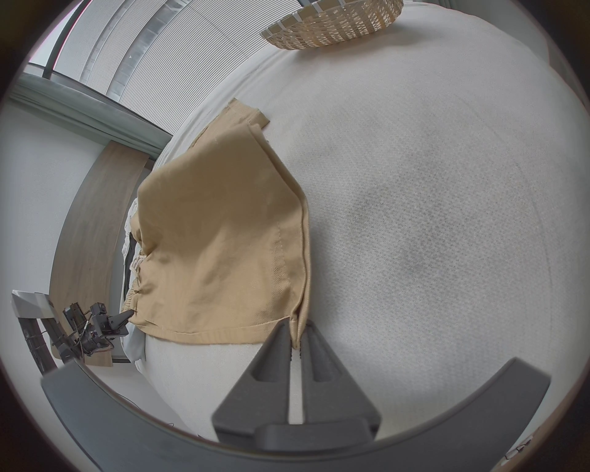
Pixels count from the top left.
**How do the spot at (300, 189) and the spot at (228, 112) compare, which is closer to the camera?**
Closer: the spot at (300, 189)

**Compute the depth of the spot at (328, 239) in camera coordinates.**
Close to 3 inches.

**How much distance lies between the spot at (228, 112) and the spot at (278, 215), point to point?**
Close to 12 inches.

**Distance of the spot at (294, 222) from the lens?**
Roughly 4 inches.

**please estimate depth for the spot at (278, 215)**
Close to 4 inches.

**How far off is the spot at (297, 254) from whoever took this picture?**
I'd estimate 4 inches.

**Tell me the distance from the viewpoint to the spot at (377, 132).**
Depth: 3 inches.

